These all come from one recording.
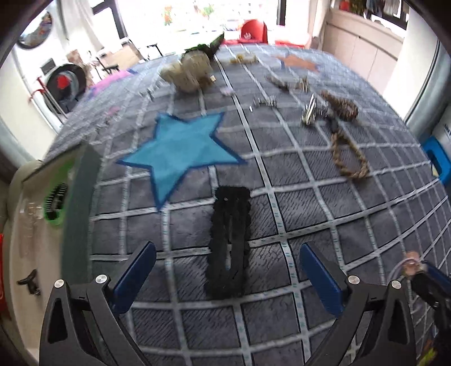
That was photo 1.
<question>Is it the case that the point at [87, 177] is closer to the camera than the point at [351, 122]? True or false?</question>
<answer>True</answer>
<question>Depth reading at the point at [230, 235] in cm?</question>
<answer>Approximately 12.4 cm</answer>
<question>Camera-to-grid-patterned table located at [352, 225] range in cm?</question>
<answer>Approximately 12.0 cm</answer>
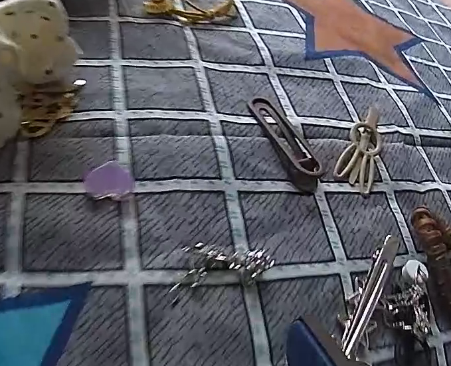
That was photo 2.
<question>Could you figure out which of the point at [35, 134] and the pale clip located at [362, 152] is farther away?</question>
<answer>The pale clip located at [362, 152]</answer>
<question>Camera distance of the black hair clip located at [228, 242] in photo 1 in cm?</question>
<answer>Approximately 12.2 cm</answer>
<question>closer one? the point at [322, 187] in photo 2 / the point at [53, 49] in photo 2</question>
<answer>The point at [53, 49] in photo 2</answer>
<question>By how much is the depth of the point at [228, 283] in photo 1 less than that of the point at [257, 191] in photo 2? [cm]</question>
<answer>6.7 cm</answer>
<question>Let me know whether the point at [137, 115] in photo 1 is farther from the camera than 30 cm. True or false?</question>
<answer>False</answer>
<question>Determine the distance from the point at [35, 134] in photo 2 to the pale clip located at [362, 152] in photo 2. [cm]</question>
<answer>Approximately 15.8 cm</answer>
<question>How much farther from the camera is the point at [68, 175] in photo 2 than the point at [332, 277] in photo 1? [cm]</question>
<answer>8.8 cm</answer>
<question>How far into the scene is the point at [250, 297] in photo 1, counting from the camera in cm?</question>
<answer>Approximately 10.3 cm</answer>
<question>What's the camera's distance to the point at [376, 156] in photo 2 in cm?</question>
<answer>Approximately 20.9 cm</answer>
